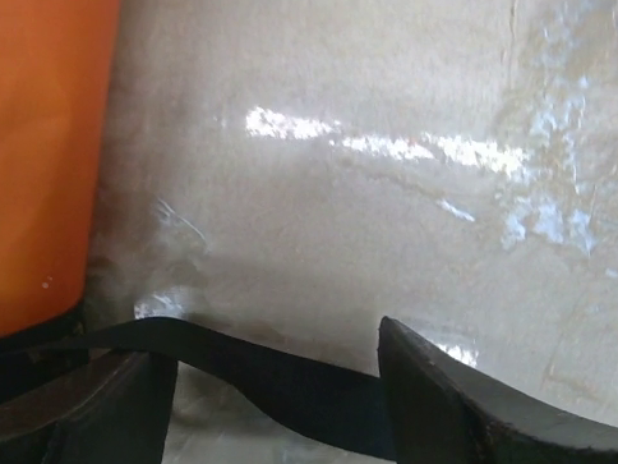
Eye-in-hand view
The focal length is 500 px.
Prompt: What is the distance between the camera and point (x=231, y=427), in mm?
Response: 160 millimeters

Prompt: In this image, which is closer: point (x=75, y=207) or point (x=206, y=113)?
Response: point (x=75, y=207)

Prompt: How far back from the lens is point (x=411, y=205), in mm?
Response: 156 millimeters

